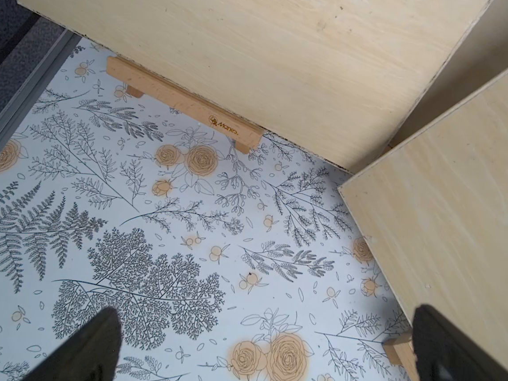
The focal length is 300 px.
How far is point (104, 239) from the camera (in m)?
0.311
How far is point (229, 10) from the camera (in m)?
0.289
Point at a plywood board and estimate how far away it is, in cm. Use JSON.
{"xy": [301, 1], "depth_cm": 26.9}
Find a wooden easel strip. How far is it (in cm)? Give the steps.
Pixel: (124, 69)
Edges: (107, 66), (258, 142)
Size in the image = √((258 − 107)² + (142 − 66)²) = 169 px
Physical size ≈ 19.0 cm
Distance from the camera = focal length × physical size ÷ size in the image = 300 × 19.0 ÷ 169 = 33.7 cm
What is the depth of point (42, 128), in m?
0.348
